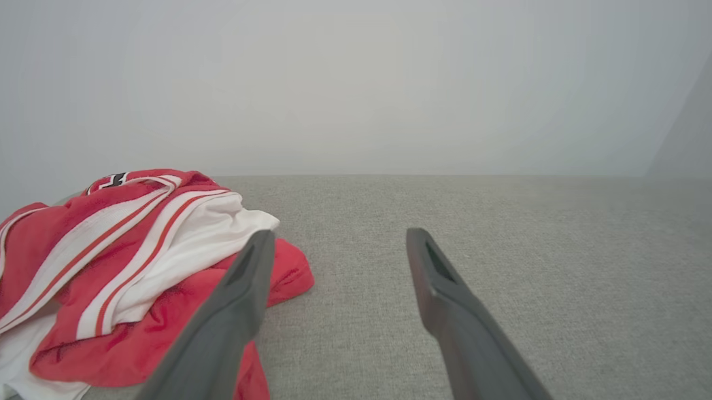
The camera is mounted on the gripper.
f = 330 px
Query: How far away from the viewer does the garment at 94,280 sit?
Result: roughly 22.2 centimetres
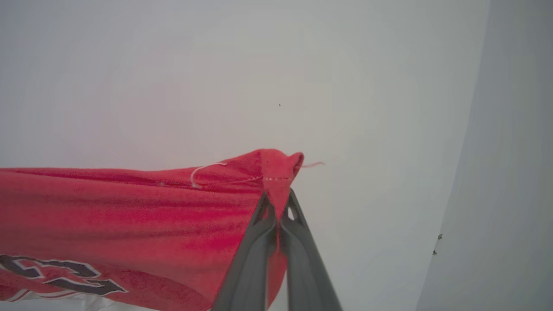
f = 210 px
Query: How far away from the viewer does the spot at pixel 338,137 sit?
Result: roughly 40.5 centimetres
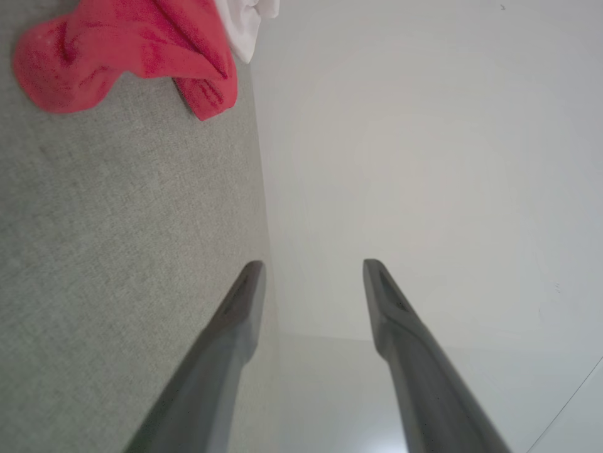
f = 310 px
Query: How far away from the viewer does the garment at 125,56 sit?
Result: roughly 11.4 centimetres
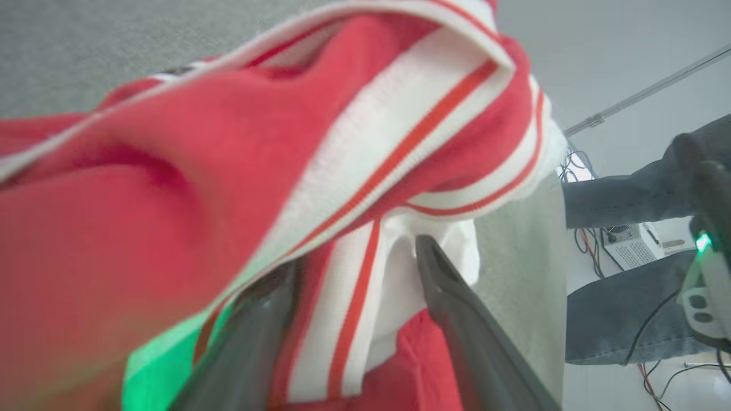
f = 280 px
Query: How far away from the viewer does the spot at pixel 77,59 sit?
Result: roughly 12.1 centimetres
